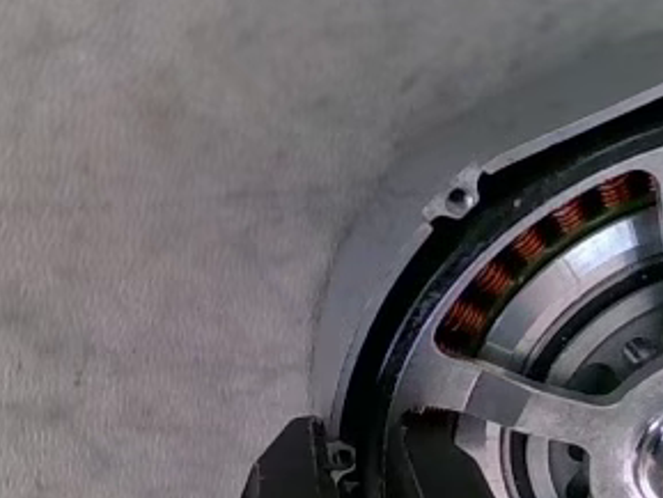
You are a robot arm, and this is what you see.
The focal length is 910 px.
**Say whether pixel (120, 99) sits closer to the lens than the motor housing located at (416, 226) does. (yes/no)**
no

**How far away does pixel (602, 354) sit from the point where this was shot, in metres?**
0.102 m

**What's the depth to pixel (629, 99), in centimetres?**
9.2 cm

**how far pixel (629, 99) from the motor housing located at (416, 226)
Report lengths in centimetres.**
2.4 cm

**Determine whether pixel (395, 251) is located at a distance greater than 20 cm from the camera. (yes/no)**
no

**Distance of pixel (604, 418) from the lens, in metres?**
0.098 m

